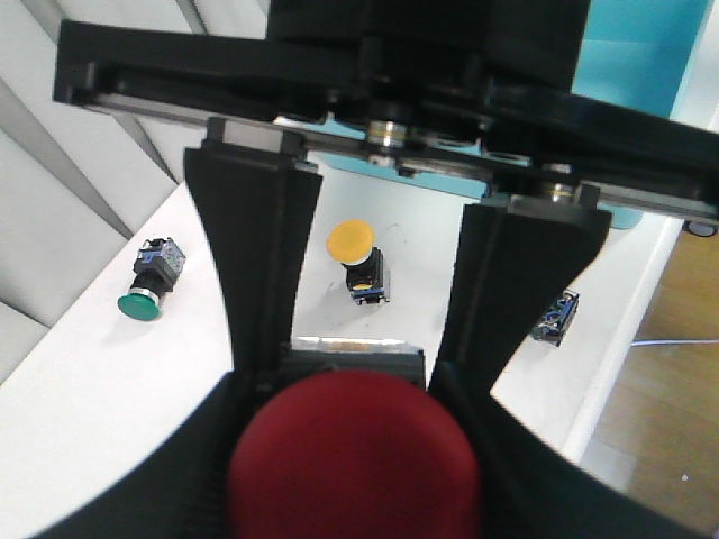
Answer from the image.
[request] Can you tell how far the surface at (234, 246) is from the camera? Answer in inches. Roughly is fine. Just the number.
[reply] 4
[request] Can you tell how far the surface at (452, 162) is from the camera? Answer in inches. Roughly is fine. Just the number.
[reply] 4
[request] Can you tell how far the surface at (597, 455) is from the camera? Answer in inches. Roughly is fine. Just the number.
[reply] 41
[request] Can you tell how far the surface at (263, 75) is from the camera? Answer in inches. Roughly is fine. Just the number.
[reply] 4
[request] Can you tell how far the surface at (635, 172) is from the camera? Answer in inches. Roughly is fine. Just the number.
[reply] 5
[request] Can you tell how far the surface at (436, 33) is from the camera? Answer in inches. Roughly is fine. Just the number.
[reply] 4
